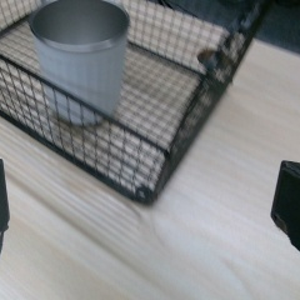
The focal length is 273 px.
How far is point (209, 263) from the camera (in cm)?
23.1
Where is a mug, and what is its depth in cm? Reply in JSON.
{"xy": [80, 56], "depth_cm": 23.0}
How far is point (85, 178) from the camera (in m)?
0.273
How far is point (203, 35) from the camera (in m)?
0.419
